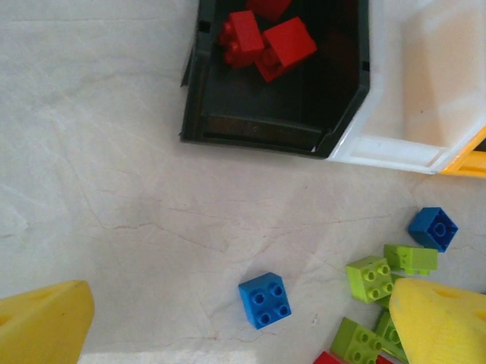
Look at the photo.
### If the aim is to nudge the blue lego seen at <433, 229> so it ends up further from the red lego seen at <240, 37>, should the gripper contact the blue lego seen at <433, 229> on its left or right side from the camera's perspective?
left

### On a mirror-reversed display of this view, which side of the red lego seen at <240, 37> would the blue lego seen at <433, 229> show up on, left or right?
left

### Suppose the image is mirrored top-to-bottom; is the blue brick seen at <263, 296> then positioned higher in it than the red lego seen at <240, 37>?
yes

